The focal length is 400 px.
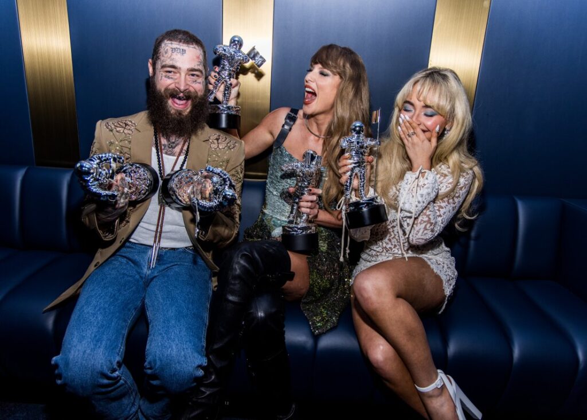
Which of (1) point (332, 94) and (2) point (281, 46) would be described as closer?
(1) point (332, 94)

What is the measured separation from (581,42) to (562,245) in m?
1.13

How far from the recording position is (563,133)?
2.32 m

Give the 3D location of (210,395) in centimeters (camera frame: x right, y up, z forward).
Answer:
(-29, -66, 142)

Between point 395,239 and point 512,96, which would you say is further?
point 512,96

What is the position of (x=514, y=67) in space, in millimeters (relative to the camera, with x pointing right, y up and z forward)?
(1246, 803, 2246)

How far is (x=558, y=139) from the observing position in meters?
2.33

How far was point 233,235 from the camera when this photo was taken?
178cm

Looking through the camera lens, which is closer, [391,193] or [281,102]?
[391,193]

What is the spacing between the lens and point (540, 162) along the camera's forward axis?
93.4 inches

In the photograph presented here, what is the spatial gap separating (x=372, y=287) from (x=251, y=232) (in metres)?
0.75

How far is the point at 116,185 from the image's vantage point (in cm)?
148

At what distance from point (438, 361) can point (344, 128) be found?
1.10 metres

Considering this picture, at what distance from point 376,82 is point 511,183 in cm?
103

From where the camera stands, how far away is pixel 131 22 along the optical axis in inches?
88.6

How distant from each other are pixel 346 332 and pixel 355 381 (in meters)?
0.20

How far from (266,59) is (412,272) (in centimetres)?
144

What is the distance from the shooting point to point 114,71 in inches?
91.4

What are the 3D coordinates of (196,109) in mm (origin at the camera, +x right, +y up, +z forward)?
(-444, 459, 1818)

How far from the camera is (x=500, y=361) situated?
5.27ft

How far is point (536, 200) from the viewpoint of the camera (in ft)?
7.14

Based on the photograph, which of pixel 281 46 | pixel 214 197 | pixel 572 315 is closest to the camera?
pixel 214 197

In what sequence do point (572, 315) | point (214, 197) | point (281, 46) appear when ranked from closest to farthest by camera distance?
point (214, 197) → point (572, 315) → point (281, 46)
